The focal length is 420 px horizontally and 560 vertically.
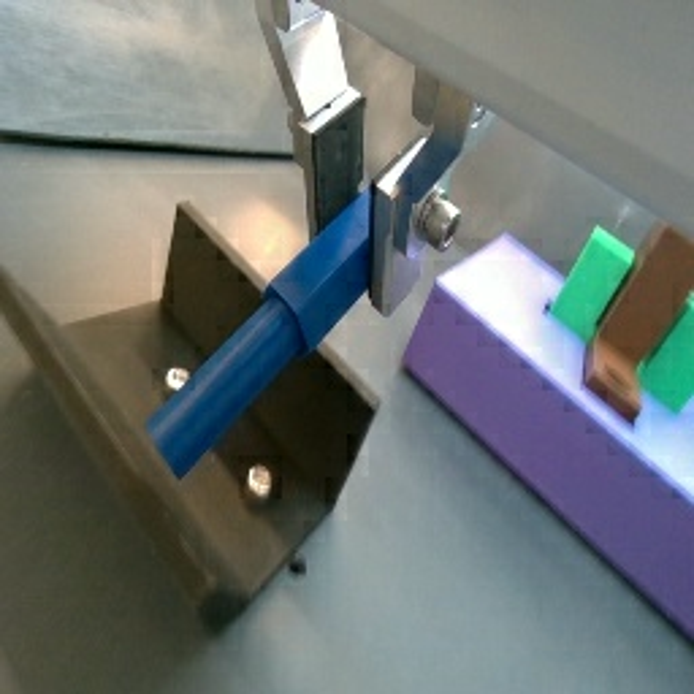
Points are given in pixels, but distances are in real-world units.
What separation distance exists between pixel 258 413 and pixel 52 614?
9.2 cm

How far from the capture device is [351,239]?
0.436 feet

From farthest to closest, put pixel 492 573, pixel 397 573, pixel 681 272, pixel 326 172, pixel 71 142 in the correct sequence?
pixel 71 142 > pixel 681 272 > pixel 492 573 > pixel 397 573 > pixel 326 172

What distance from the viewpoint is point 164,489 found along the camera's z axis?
0.145m

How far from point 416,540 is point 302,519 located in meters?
0.060

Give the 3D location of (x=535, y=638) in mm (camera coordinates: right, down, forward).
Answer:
(88, 99, 188)

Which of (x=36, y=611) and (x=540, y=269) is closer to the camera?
(x=36, y=611)

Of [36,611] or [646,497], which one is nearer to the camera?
[36,611]

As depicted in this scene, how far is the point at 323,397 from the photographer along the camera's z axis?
0.563 feet

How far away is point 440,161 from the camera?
109mm

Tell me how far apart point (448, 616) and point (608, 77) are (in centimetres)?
16.6

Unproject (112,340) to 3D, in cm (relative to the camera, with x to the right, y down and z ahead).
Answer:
(-10.0, -0.2, 18.5)

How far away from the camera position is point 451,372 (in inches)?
10.70

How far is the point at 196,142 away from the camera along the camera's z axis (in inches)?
14.87

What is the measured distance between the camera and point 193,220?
0.195m

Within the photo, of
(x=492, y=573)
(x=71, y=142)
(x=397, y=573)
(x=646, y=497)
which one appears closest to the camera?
(x=397, y=573)

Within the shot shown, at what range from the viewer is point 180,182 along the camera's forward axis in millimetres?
331

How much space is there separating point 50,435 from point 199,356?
6.6 centimetres

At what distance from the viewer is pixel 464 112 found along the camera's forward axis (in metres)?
0.100

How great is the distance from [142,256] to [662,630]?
33.3cm

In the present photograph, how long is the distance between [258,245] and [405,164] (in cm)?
22.5

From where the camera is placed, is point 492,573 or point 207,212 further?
point 207,212

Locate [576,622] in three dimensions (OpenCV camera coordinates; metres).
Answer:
(0.116, 0.102, 0.206)
